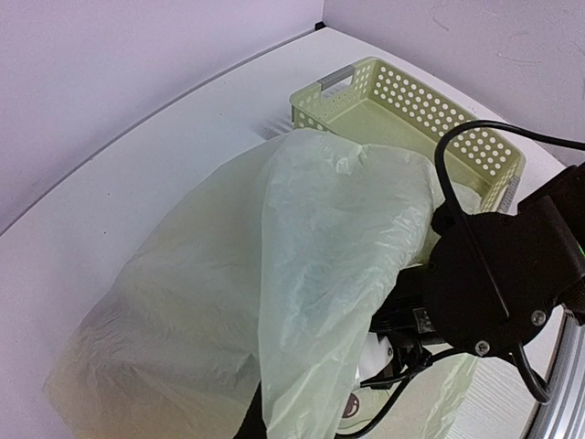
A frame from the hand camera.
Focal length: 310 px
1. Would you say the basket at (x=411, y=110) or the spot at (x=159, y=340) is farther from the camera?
basket at (x=411, y=110)
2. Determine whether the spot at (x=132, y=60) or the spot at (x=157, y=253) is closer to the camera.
spot at (x=157, y=253)
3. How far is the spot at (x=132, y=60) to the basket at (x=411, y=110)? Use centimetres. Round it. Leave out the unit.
46
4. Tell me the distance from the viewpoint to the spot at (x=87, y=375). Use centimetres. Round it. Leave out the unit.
26
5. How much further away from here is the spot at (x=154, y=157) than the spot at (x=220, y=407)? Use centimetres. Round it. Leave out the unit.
18
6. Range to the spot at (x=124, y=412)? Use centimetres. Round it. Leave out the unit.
25
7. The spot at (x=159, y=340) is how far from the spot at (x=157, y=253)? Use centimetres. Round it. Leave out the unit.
10
